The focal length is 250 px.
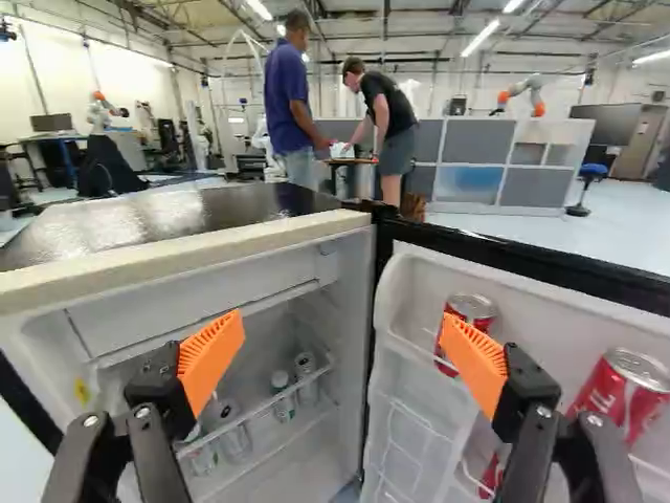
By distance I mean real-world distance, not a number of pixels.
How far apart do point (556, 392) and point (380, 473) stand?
57.9 centimetres

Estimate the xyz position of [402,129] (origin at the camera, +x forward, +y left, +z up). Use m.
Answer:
(2.035, -0.476, 1.083)

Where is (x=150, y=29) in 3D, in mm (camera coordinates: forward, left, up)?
(5773, 4655, 5585)

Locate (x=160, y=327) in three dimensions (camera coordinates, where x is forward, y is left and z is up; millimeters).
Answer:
(344, 253, -90)

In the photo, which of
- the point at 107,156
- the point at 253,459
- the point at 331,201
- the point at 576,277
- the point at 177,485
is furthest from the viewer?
the point at 107,156

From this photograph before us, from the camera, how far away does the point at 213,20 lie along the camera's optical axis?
6064mm

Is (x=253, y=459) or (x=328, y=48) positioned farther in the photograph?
(x=328, y=48)

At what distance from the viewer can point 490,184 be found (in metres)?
3.45

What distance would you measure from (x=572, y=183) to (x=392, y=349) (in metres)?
4.35

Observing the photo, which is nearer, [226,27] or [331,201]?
[331,201]

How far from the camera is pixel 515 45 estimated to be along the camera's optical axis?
6.14 meters

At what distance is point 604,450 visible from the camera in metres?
0.09

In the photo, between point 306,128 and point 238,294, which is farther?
point 306,128

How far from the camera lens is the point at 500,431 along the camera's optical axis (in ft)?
0.38

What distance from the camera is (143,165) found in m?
6.16

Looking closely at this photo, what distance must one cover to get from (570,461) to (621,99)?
937.6 centimetres

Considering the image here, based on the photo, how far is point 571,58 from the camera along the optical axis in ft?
19.80

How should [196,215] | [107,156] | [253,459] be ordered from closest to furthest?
1. [196,215]
2. [253,459]
3. [107,156]

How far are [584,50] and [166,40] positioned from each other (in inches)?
412.45

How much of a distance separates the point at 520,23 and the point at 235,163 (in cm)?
772.7

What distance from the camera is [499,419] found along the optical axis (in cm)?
11.5

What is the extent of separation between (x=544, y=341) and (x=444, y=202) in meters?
3.67

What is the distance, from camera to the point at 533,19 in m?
5.71
